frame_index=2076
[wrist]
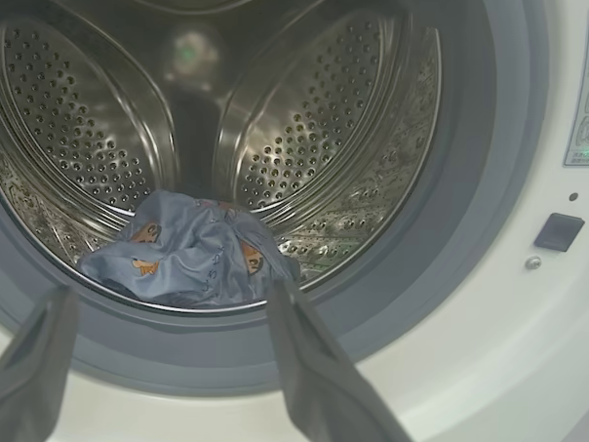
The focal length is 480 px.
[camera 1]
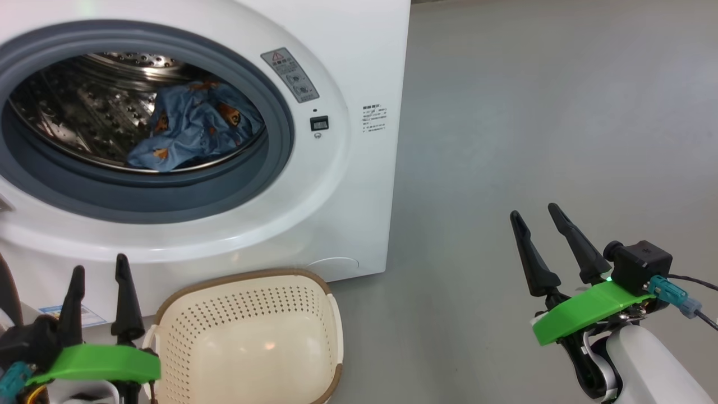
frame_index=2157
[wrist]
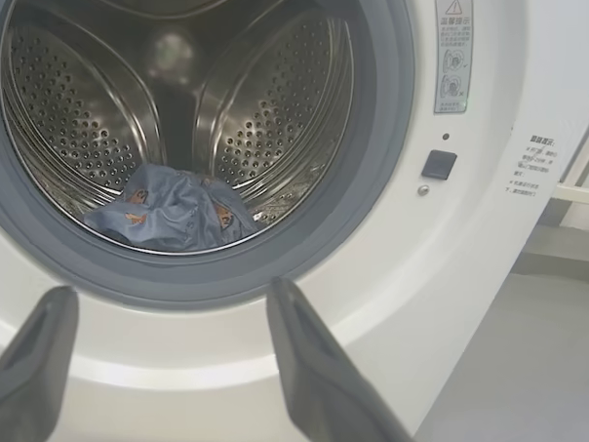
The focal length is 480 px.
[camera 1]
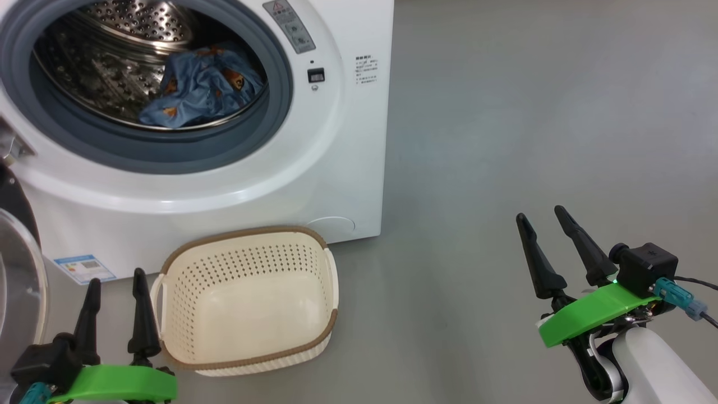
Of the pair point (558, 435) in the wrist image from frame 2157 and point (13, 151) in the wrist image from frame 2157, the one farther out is point (558, 435) in the wrist image from frame 2157.
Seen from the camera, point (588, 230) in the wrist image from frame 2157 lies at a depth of 1640 millimetres.
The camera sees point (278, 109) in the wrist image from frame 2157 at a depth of 671 millimetres.
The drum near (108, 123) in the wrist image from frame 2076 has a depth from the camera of 514 millimetres.
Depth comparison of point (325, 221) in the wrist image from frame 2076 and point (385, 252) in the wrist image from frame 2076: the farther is point (325, 221) in the wrist image from frame 2076.
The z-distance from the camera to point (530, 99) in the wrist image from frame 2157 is 364 millimetres.
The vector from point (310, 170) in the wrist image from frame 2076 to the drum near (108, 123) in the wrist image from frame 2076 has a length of 252 millimetres.
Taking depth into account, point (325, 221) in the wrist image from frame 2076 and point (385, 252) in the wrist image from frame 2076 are 273 millimetres apart.
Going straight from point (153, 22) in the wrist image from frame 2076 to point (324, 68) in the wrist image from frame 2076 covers 197 millimetres.
